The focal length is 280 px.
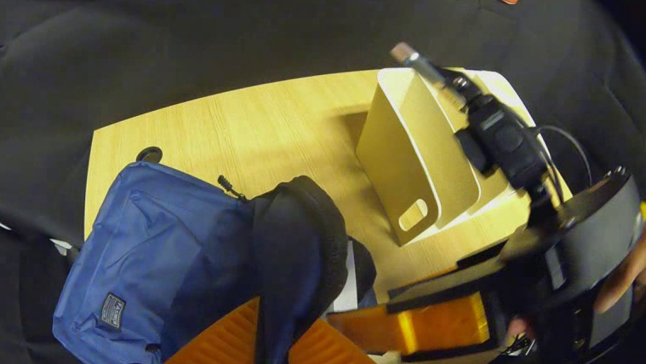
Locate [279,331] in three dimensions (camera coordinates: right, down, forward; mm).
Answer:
(-15, 72, 100)

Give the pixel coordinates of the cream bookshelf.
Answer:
[425,154]

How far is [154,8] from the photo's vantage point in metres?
0.28

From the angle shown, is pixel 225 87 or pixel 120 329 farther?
pixel 225 87

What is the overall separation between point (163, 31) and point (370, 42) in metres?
0.45

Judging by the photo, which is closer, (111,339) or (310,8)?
(111,339)

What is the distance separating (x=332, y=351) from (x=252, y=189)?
374 millimetres

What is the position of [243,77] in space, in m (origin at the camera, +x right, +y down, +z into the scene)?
(-0.158, -0.257, 0.526)

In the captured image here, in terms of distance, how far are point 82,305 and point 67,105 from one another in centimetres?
41.2

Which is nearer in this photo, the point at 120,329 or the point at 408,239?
the point at 120,329

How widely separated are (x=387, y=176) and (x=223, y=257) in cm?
25.4

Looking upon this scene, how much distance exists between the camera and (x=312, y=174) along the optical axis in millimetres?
472

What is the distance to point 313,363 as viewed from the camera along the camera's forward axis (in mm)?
82

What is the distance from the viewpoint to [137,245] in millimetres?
261

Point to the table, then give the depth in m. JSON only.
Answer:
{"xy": [265, 130], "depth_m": 0.513}

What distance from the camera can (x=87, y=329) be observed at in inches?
6.93

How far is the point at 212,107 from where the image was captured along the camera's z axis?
52.5cm

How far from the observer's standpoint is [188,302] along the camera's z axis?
9.86 inches

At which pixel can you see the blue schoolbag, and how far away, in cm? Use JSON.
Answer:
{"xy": [146, 265], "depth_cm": 25.5}

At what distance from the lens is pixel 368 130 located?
1.307 feet
